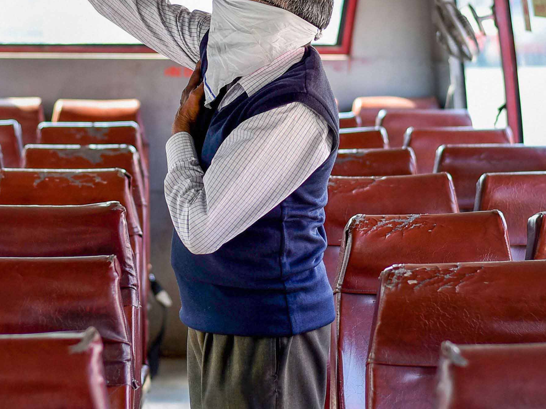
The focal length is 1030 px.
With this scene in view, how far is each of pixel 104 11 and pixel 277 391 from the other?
4.50 ft

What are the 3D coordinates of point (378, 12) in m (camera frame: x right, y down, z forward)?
(1.00, -1.83, 9.72)

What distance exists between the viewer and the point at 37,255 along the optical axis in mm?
3542

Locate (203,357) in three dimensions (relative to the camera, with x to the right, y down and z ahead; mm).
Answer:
(-190, 411, 2801)

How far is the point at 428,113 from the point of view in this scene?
7800 mm

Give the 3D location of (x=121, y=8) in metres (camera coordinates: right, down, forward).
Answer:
(-0.48, -0.62, 3.22)

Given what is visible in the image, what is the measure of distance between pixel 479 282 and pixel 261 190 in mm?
635

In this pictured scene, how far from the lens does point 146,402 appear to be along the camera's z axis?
23.0 feet

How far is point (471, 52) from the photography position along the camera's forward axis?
832 centimetres

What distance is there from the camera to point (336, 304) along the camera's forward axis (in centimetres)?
360

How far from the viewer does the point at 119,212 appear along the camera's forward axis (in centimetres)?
357

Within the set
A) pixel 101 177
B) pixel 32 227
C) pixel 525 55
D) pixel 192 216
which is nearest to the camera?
pixel 192 216

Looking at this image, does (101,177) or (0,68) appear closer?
(101,177)

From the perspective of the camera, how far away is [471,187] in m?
5.45

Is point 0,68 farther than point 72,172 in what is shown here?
Yes

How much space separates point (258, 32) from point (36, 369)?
102 centimetres

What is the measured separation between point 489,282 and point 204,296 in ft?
2.42

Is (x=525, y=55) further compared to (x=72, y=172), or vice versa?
(x=525, y=55)

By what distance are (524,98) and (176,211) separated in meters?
5.80

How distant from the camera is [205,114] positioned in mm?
2833

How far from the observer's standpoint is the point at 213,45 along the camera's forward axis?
2.67m

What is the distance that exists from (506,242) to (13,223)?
169 cm

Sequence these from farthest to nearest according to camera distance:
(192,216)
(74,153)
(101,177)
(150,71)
1. (150,71)
2. (74,153)
3. (101,177)
4. (192,216)
